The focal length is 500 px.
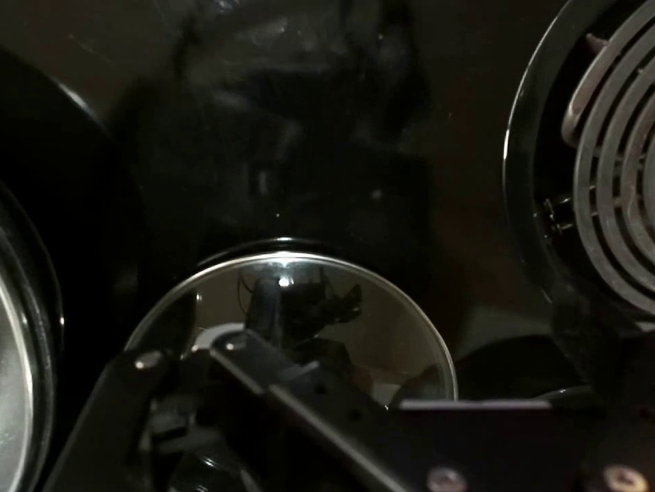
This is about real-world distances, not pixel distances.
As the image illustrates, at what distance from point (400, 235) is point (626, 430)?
195 mm

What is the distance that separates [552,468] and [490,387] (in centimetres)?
23.5

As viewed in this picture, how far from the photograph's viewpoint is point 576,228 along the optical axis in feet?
0.884

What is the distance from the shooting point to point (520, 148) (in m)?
0.262

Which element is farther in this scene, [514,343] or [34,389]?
[514,343]

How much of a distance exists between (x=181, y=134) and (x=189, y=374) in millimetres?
166

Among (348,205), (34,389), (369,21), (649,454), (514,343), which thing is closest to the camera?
(649,454)

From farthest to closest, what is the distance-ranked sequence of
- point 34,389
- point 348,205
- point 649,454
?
point 348,205 > point 34,389 > point 649,454

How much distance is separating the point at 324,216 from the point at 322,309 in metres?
0.051

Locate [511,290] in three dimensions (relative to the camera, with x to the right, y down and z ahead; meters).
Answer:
(0.105, 0.025, 0.286)

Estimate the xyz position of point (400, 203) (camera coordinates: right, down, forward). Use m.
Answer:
(0.039, -0.023, 0.267)

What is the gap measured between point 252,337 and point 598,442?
2.89 inches

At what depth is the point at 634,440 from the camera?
7.8cm

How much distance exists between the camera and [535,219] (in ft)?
0.897

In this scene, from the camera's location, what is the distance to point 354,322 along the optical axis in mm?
279

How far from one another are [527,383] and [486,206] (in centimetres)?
11.6

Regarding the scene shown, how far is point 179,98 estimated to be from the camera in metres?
0.244

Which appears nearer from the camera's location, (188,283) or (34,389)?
(34,389)

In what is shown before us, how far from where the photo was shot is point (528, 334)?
0.295 metres

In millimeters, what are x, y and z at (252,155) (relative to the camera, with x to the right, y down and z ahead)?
(-38, -46, 255)

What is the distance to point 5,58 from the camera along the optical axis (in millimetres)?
233

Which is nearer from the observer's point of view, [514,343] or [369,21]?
[369,21]

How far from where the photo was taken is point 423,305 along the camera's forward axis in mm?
286
